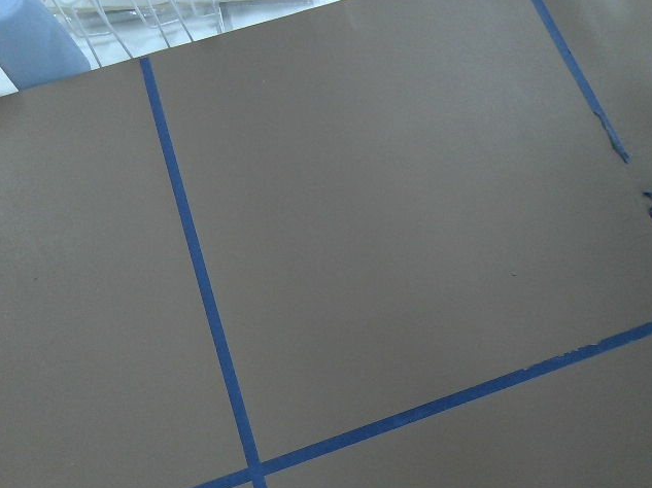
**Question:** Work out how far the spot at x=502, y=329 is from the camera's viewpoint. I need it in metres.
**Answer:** ~0.406 m

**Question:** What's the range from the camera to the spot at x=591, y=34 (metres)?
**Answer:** ~0.484 m

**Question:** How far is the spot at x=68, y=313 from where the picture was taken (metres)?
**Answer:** ~0.409 m

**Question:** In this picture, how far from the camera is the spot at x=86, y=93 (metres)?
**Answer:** ~0.465 m

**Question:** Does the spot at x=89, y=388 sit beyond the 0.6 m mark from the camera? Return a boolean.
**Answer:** false

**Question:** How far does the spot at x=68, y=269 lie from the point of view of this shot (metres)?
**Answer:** ~0.419 m

